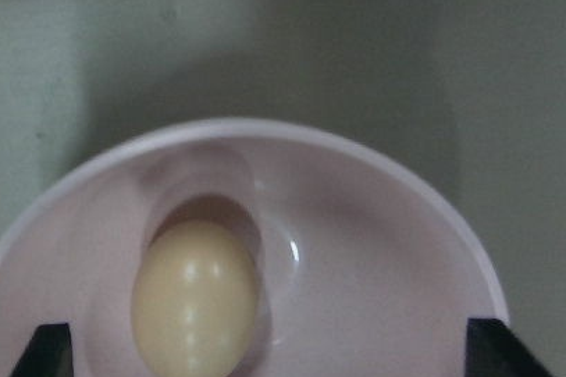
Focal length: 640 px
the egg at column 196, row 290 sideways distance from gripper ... Left: 1.8 centimeters.
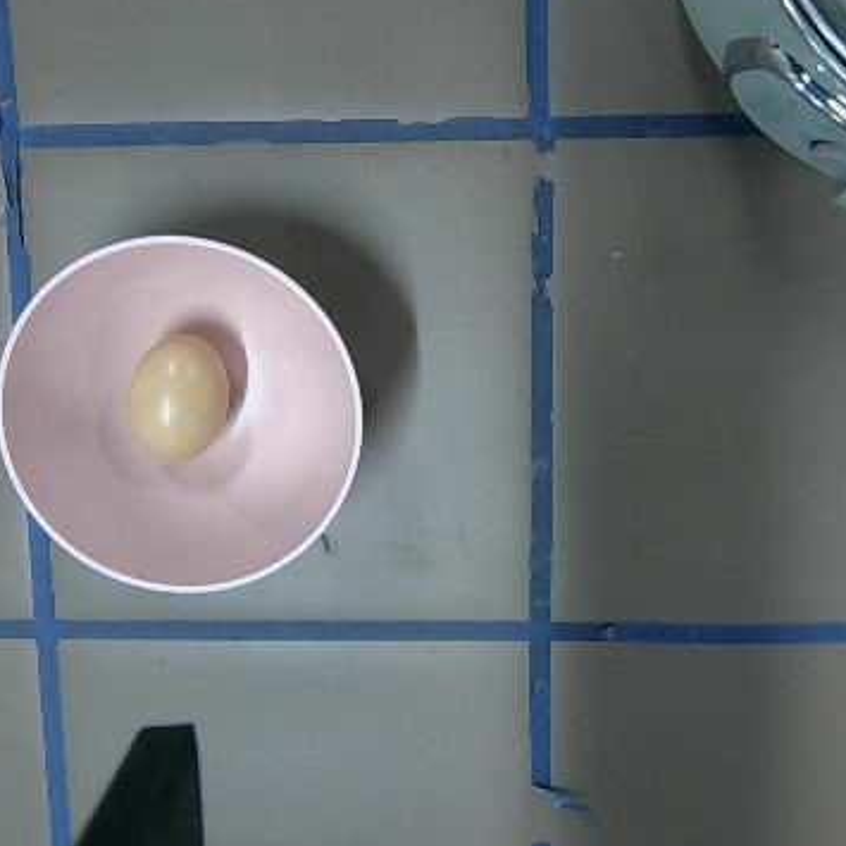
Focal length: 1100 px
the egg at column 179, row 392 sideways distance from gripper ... Left: 12.7 centimeters.
